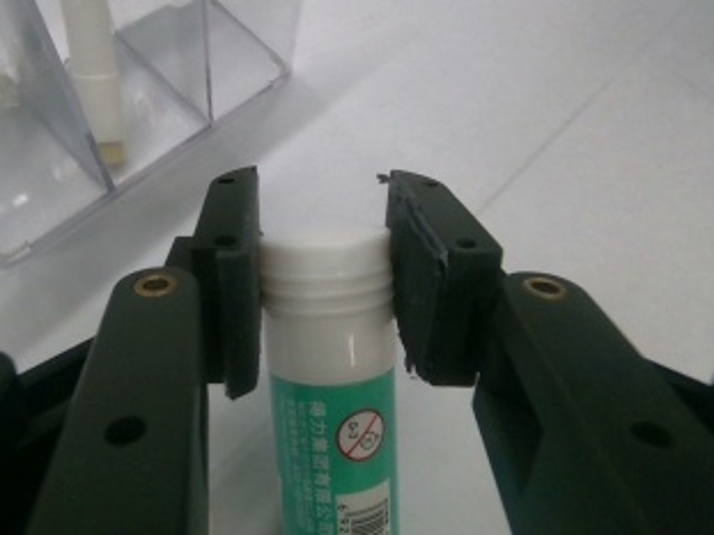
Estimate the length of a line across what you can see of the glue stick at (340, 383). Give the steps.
Real size ≈ 2.5 cm
Endpoints: (271, 388), (392, 380)
Size in pixels = √((392 - 271)² + (388 - 380)²) = 121 px
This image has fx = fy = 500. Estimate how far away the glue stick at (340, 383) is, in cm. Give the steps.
Distance = focal length · real size / size in pixels = 500 · 2.5 / 121 = 10.3 cm
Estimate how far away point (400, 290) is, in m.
0.099
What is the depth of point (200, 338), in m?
0.070
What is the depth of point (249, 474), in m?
0.135
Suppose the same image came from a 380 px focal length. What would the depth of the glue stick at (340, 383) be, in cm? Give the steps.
Distance = focal length · real size / size in pixels = 380 · 2.5 / 121 = 7.9 cm
